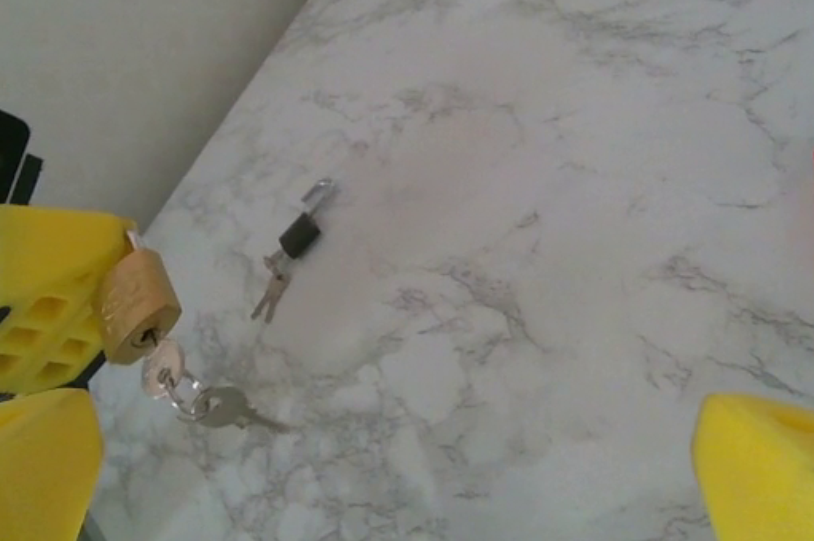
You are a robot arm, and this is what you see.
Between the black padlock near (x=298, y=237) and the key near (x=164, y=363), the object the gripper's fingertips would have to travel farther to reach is the black padlock.
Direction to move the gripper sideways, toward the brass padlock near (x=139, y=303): left.
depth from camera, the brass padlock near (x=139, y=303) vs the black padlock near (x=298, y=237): closer
